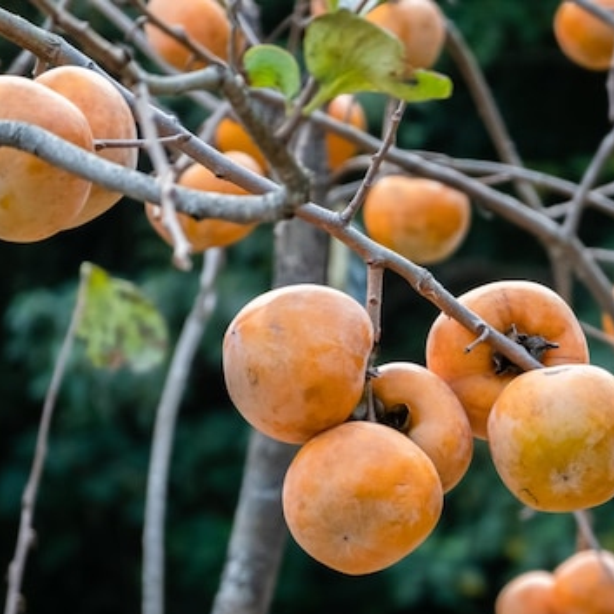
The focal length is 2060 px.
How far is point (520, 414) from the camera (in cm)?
92.5
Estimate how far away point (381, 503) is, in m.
0.927
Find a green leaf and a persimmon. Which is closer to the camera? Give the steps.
Green leaf: pixel (364, 61), depth ≈ 81.8 cm
Persimmon: pixel (512, 320), depth ≈ 99.3 cm
Comparison: 81.8 < 99.3
Answer: green leaf
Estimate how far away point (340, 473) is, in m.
0.929
